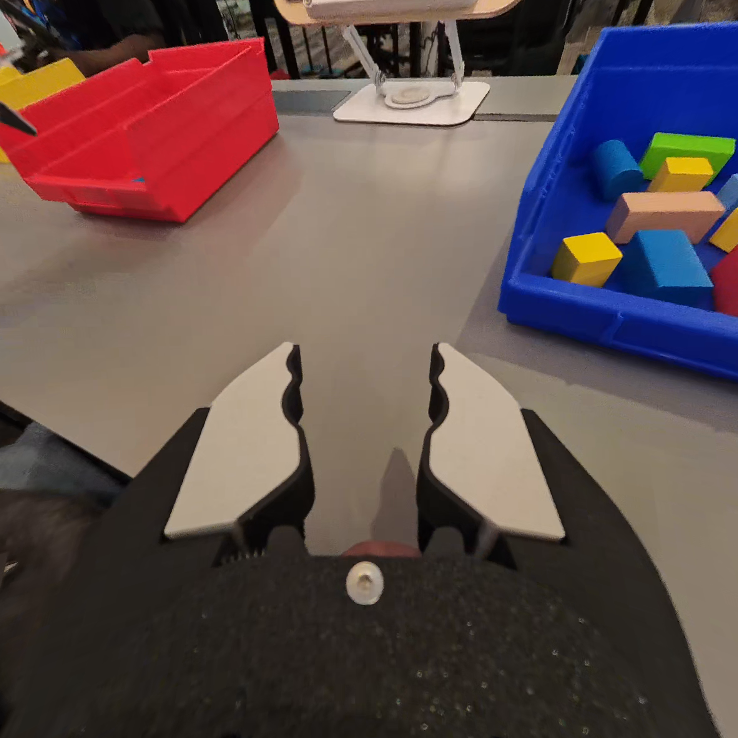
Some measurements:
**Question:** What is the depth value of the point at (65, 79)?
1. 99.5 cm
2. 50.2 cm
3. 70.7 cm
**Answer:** 3

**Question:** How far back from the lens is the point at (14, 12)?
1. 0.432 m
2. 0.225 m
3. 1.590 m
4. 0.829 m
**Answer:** 4

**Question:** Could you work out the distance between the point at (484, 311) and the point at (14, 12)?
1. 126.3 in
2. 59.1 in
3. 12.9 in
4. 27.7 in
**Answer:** 2

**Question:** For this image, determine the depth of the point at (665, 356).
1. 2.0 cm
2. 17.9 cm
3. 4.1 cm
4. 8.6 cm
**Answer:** 2

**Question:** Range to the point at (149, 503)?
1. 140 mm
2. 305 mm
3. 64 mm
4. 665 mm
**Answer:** 3

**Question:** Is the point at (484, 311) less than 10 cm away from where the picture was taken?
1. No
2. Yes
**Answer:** 1

